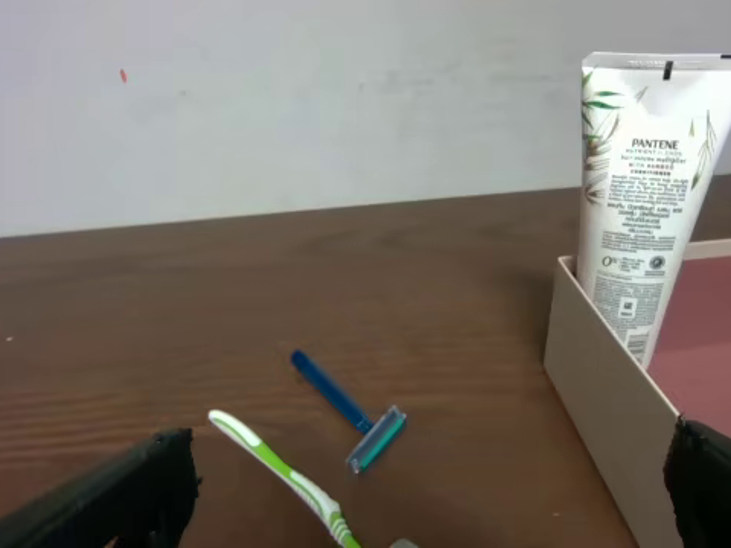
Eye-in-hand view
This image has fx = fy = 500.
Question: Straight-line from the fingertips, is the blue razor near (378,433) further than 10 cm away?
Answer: Yep.

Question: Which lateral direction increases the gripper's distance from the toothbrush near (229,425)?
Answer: Right.

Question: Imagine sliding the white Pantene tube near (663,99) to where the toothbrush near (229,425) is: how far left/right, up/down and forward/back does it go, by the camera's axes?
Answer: Left 23.3 cm, down 17.6 cm, forward 7.8 cm.

